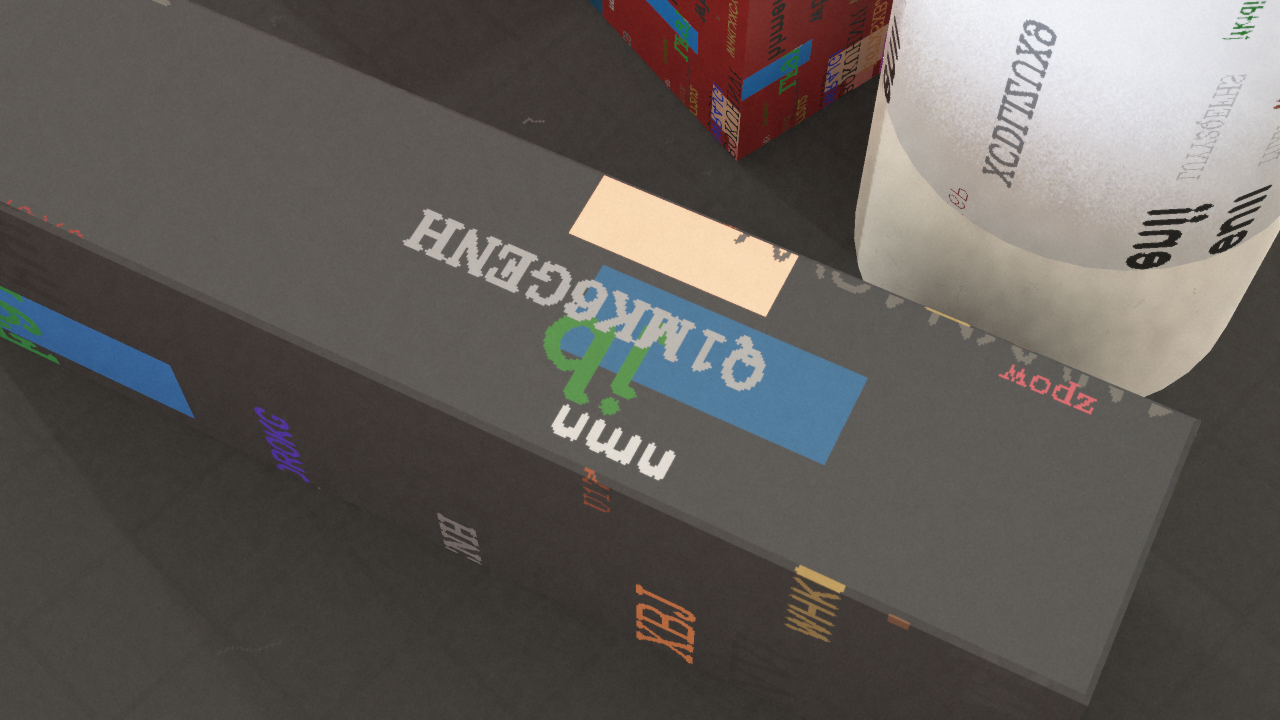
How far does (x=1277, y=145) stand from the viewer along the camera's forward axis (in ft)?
0.721

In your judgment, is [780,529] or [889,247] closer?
[780,529]

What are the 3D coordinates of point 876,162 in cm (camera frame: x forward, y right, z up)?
(26.4, 3.4, 2.8)

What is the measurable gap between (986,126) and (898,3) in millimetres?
23

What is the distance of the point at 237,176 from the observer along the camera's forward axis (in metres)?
0.237

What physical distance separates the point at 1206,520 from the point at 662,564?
8.7 centimetres

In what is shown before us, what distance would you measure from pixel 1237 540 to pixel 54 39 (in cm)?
17.9

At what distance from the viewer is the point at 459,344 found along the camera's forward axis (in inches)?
8.88

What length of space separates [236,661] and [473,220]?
7.2 cm

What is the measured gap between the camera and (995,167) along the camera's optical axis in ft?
0.758

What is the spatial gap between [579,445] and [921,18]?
2.66 inches

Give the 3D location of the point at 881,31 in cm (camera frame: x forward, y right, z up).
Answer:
(29.3, 3.8, 5.2)

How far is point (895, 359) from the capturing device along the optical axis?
224 mm

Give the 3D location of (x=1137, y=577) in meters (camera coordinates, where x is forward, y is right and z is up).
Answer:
(0.211, 0.057, -0.025)

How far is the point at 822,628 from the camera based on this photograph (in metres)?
0.222

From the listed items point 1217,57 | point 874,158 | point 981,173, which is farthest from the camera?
point 874,158

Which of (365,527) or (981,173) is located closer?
(981,173)

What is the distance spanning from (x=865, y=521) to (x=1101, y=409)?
32 mm

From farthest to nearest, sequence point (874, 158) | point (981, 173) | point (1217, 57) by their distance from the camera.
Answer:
point (874, 158)
point (981, 173)
point (1217, 57)

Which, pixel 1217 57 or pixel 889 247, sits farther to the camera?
pixel 889 247

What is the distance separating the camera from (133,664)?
25.6 centimetres

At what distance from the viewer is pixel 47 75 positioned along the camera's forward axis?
245 millimetres

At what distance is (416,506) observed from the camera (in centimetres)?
25.5
